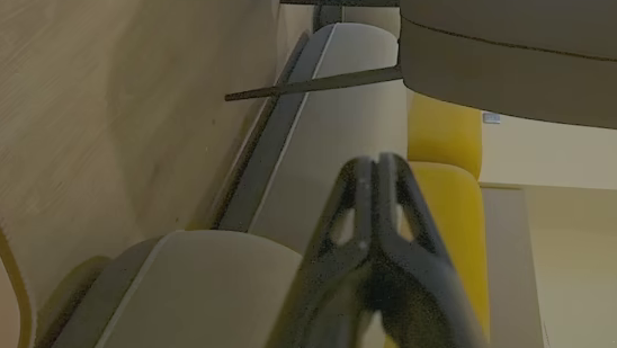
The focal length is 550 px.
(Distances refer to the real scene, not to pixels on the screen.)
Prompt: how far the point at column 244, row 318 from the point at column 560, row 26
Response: Roughly 70.6cm

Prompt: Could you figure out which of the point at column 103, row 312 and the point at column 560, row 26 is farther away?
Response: The point at column 560, row 26

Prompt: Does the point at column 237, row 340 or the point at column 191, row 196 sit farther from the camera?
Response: The point at column 191, row 196

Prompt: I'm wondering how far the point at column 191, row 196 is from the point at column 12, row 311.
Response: Roughly 64.9cm

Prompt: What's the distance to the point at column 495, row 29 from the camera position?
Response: Roughly 97.2cm

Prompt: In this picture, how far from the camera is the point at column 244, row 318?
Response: Roughly 71.1cm

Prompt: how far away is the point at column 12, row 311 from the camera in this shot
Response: Roughly 52.1cm

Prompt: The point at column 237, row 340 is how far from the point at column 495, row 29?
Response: Roughly 69.1cm

